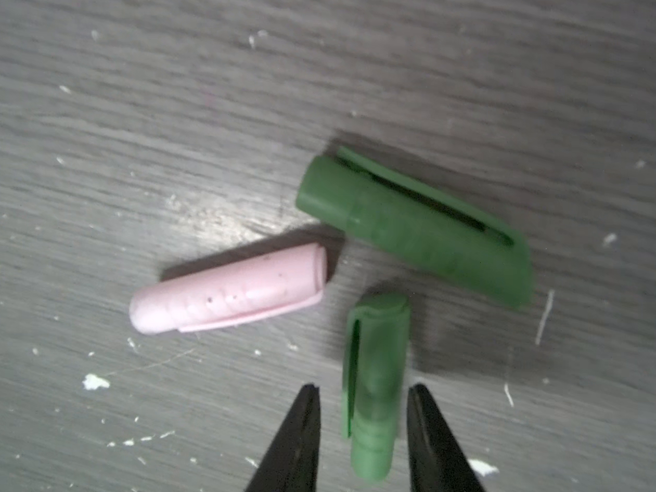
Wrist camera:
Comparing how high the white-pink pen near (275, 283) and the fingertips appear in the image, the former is higher.
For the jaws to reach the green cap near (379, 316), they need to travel 0.5 centimeters right, 2.2 centimeters up and 0.6 centimeters forward.
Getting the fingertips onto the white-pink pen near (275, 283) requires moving 2.1 centimeters left, 3.2 centimeters up and 0.7 centimeters forward.
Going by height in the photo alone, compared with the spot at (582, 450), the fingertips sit higher.
